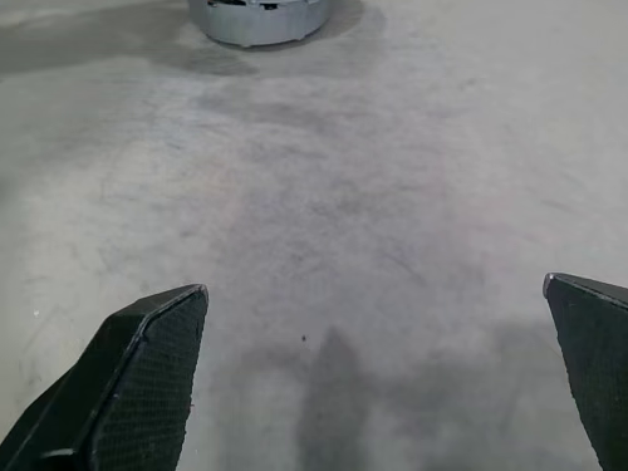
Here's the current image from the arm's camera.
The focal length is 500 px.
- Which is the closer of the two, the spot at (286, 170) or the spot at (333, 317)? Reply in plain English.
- The spot at (333, 317) is the nearer one.
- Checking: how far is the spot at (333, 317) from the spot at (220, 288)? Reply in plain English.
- roughly 4.3 cm
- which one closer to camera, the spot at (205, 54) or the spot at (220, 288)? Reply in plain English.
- Looks like the spot at (220, 288).
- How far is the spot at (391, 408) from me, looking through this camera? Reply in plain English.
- It's roughly 14.8 cm from the lens.
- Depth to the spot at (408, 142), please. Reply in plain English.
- 23.3 cm.
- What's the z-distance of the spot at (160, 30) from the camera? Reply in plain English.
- 31.9 cm, roughly.
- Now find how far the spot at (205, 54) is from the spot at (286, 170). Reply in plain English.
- Close to 11.8 cm.
